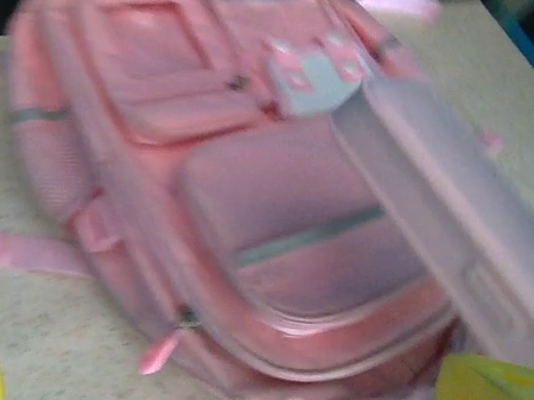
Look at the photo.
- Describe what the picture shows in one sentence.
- A slightly blurry view shows a pink backpack with grey stripes lying on a light speckled surface, with a long pale pinkish object resting over its right side.
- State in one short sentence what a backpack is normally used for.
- It is used for carrying belongings on the back.
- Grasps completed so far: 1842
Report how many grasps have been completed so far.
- 1842 grasps
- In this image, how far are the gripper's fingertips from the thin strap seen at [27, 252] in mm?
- 280 millimeters from the fingertips.
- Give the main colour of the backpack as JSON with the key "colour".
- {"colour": "pink"}
